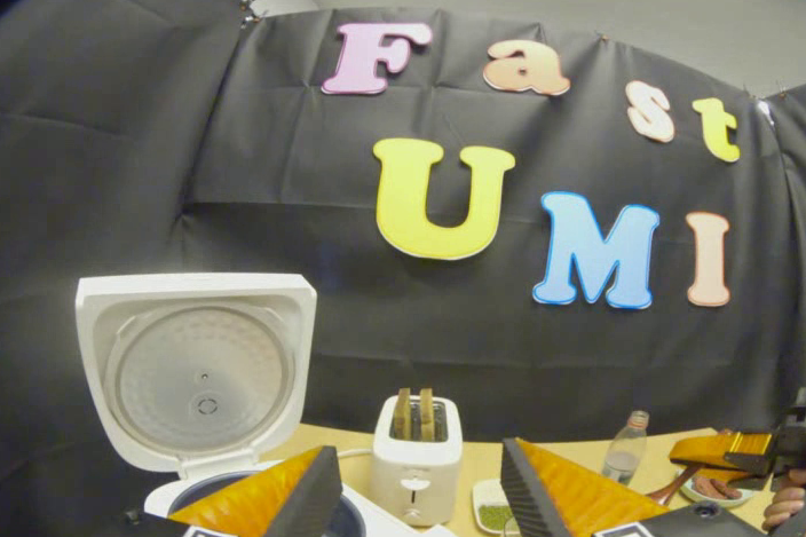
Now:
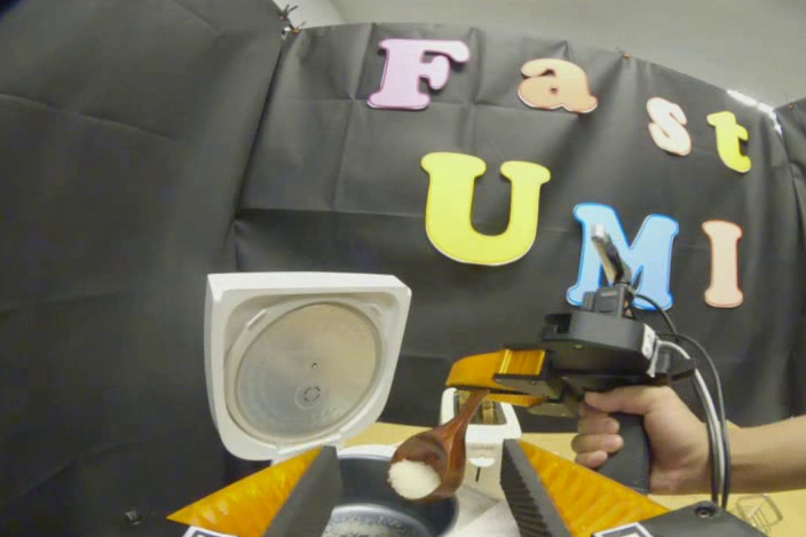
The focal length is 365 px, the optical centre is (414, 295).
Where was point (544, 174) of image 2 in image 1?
[508, 160]
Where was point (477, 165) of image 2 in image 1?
[435, 151]
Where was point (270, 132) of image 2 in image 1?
[221, 123]
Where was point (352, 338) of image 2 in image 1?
[246, 345]
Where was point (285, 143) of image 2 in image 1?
[235, 134]
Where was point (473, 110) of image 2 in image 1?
[433, 93]
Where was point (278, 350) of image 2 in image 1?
[160, 359]
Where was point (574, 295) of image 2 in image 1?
[541, 293]
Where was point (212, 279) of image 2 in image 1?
[82, 284]
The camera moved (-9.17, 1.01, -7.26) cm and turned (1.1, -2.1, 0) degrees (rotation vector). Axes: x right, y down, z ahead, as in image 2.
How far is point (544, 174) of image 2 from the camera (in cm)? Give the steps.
Same point in image 1: (508, 160)
Lens distortion: too large to triangulate
Depth by eye ≈ 93.8 cm
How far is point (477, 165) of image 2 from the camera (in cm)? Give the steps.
Same point in image 1: (435, 151)
Lens distortion: too large to triangulate
Depth by eye ≈ 94.2 cm
